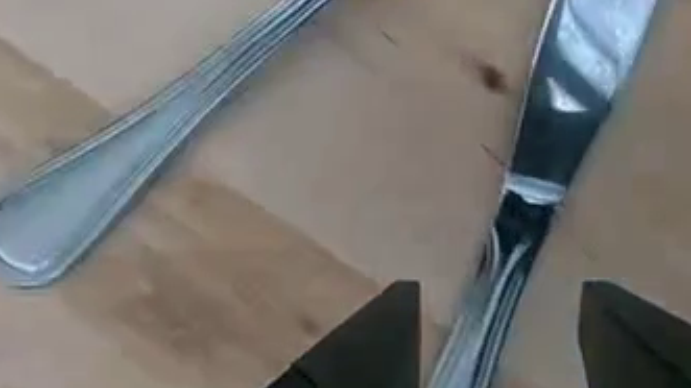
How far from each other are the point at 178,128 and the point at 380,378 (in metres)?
0.09

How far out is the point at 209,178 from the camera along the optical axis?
0.15 meters

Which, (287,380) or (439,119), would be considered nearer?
(287,380)

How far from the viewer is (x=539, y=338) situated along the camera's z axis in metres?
0.14

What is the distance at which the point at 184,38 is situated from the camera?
14.1 centimetres

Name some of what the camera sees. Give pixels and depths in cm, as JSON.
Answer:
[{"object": "spoon", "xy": [247, 61], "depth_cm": 13.9}, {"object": "knife", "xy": [589, 42], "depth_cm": 12.5}]

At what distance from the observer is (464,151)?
135 mm

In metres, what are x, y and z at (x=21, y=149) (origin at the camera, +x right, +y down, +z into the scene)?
(-0.068, -0.010, 0.153)

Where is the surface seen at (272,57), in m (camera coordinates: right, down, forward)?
(-0.014, -0.028, 0.138)

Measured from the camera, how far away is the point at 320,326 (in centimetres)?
14.9

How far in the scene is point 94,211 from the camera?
15.2 cm

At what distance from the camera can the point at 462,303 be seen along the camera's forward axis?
142 millimetres

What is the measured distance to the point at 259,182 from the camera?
14.5cm

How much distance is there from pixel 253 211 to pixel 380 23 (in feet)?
0.16

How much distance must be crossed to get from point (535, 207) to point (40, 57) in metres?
0.11

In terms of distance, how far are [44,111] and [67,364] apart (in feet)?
0.19

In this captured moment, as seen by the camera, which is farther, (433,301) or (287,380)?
(433,301)

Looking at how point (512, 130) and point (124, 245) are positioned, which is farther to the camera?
point (124, 245)
